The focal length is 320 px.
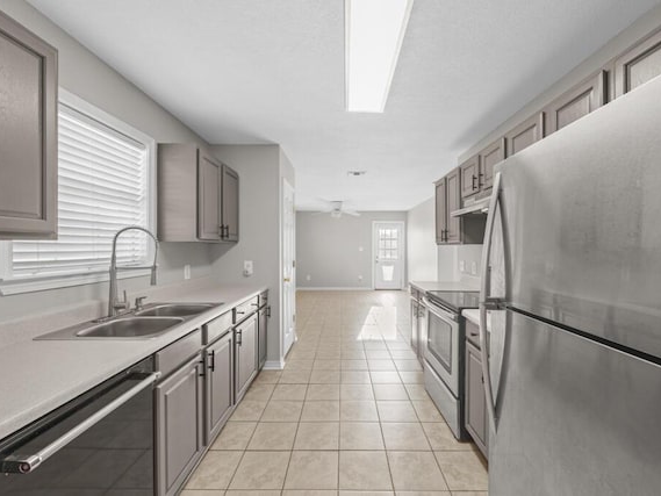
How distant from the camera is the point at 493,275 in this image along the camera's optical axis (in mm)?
1169

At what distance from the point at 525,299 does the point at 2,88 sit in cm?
180

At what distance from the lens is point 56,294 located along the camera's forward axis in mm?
1694

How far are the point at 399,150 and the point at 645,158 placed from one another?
3.27 meters

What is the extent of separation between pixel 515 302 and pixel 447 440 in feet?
5.40

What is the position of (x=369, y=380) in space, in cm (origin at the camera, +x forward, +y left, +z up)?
(323, -40, -132)

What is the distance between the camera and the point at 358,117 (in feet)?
9.18

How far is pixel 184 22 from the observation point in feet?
5.44

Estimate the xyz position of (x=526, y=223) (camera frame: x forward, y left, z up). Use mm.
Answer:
(981, -606, 75)

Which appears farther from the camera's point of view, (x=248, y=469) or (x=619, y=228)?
(x=248, y=469)

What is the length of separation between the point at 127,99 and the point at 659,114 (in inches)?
107

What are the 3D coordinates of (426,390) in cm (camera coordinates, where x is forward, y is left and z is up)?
(292, -88, -130)

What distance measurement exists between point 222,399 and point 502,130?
10.4 ft

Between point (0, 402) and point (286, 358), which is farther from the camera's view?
point (286, 358)

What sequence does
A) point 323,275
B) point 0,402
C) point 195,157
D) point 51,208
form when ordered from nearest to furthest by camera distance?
point 0,402
point 51,208
point 195,157
point 323,275

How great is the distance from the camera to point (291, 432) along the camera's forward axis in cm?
234

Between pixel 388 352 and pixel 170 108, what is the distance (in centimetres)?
349

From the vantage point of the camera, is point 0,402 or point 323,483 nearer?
point 0,402

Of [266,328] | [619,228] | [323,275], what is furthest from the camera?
[323,275]

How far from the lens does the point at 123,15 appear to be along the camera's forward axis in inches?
64.0

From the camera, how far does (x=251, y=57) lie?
1.95 m

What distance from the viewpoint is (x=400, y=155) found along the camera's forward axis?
393 cm

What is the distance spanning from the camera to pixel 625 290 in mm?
647
